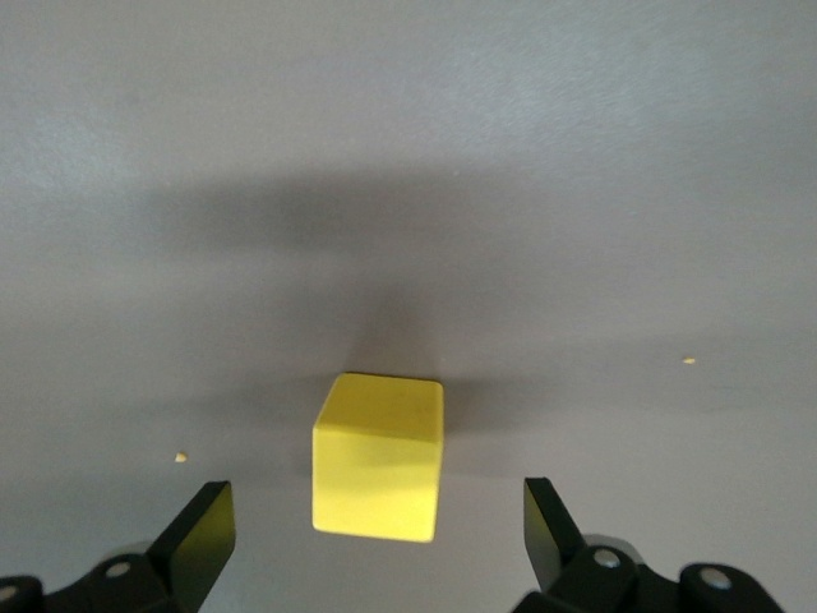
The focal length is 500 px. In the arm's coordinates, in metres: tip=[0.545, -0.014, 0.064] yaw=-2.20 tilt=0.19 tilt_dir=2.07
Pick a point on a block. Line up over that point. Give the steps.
Block: pixel (379, 447)
Going straight down, the gripper lands at: (389, 442)
Gap right in the image ~ -0.003 m
Gap up in the image ~ -0.002 m
Image right, in the arm's axes = (cos(yaw), sin(yaw)) = (cos(-2.20), sin(-2.20)) = (-0.589, -0.808)
Image up, in the arm's axes = (-sin(yaw), cos(yaw)) = (0.808, -0.589)
Move = gap right * image right + gap up * image up = -0.003 * (-0.589, -0.808) + (-0.002) * (0.808, -0.589) = (0.000, 0.004) m
Target = tip + move = (0.545, -0.014) + (0.000, 0.004) = (0.545, -0.010) m
Length of the move = sqrt(0.000**2 + 0.004**2) = 0.004 m
Already lined up (within 0.02 m)? 0.004 < 0.02, so yes
